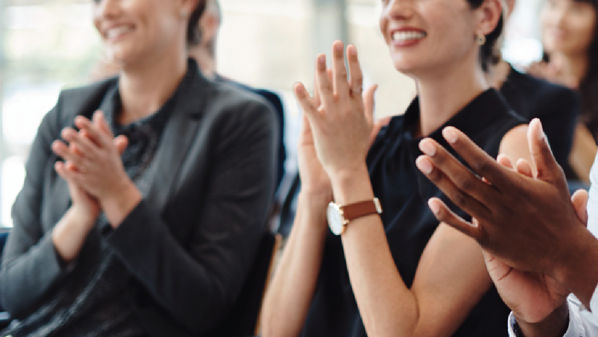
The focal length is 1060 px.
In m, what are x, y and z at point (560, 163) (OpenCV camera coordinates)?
(0.65, -0.01, 2.59)

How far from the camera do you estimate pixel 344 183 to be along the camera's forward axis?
182 centimetres

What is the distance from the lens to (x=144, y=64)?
254 centimetres

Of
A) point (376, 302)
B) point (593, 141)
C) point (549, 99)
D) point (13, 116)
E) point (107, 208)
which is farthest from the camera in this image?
point (13, 116)

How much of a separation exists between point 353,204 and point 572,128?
1.24 metres

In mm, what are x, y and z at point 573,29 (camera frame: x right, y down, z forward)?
(1050, -532, 3992)

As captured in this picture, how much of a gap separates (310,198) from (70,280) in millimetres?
671

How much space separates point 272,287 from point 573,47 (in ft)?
7.63

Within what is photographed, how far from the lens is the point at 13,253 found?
2.54m

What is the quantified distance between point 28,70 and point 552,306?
17.7 ft

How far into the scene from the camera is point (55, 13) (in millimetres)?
6464

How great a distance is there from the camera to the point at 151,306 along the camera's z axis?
2.33 m

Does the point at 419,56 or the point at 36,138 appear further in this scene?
the point at 36,138

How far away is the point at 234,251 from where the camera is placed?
2340 millimetres

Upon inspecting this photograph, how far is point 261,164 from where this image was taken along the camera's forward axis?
2425mm

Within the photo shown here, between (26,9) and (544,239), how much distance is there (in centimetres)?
561

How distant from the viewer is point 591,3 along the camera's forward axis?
3.96 meters

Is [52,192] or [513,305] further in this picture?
[52,192]

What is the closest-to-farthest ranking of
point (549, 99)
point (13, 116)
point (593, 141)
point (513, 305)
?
1. point (513, 305)
2. point (549, 99)
3. point (593, 141)
4. point (13, 116)

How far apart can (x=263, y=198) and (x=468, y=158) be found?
4.32 feet

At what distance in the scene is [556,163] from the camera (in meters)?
1.22

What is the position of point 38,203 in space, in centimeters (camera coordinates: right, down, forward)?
(-62, 8, 260)

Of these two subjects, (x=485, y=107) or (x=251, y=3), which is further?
(x=251, y=3)
